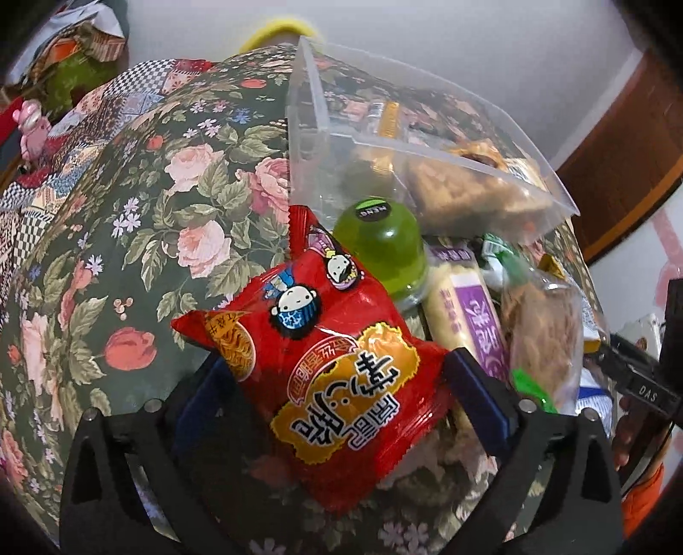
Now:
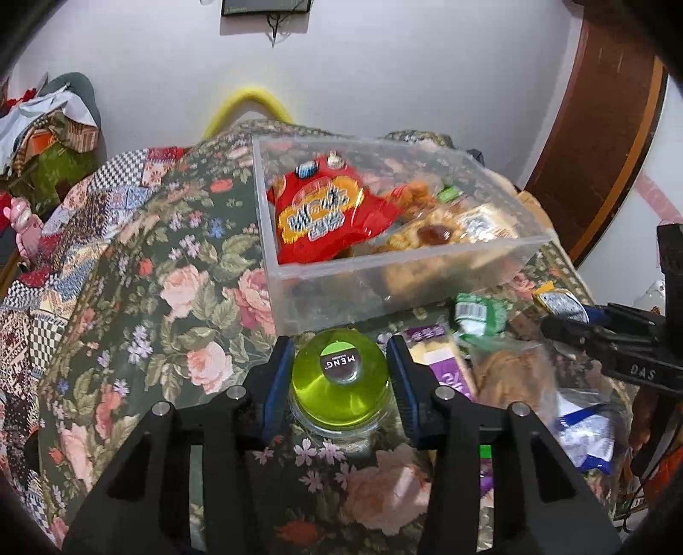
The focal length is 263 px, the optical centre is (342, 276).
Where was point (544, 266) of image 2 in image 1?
[560, 246]
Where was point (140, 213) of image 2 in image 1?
[158, 105]
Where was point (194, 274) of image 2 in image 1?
[208, 152]
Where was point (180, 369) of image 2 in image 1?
[167, 247]
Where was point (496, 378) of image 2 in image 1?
[526, 317]
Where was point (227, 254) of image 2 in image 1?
[249, 139]
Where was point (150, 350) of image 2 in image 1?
[137, 224]
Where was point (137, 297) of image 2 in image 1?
[138, 170]
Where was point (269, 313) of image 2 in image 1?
[285, 200]
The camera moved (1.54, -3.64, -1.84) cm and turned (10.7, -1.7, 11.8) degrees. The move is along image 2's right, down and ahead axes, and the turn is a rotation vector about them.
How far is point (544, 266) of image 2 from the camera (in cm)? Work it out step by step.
In image 1: (560, 246)
Lens distortion: too large to triangulate
Depth by eye ≈ 27.2 cm
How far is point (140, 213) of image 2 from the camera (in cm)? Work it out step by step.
In image 1: (158, 105)
Lens distortion: too large to triangulate
Depth by eye ≈ 28.1 cm
